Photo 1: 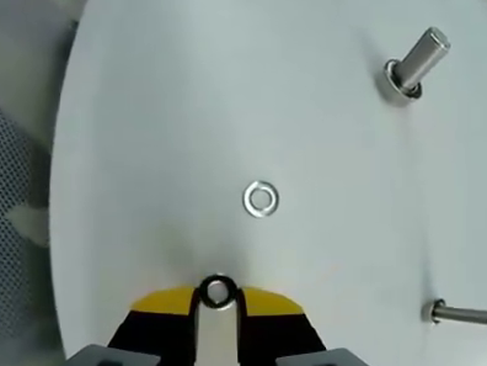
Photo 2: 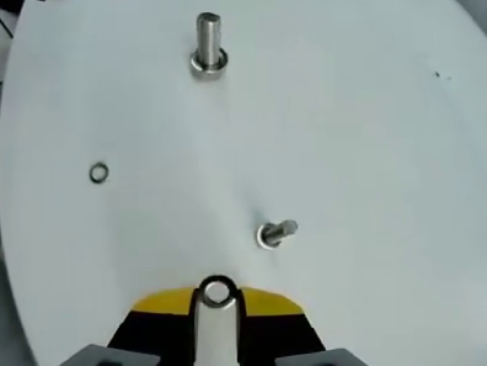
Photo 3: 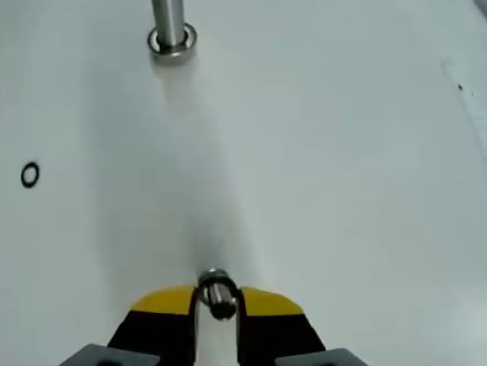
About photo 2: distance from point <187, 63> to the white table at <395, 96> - 0.237 m
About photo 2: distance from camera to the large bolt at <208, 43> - 0.195 m
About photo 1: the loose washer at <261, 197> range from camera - 0.137 m
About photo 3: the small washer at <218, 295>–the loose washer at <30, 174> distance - 0.150 m
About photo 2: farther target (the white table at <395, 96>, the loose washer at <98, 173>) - the white table
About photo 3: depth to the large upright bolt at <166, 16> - 0.131 m
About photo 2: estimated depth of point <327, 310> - 0.182 m
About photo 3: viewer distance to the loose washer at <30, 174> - 0.137 m
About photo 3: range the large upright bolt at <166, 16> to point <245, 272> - 0.161 m
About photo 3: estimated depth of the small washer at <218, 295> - 0.119 m
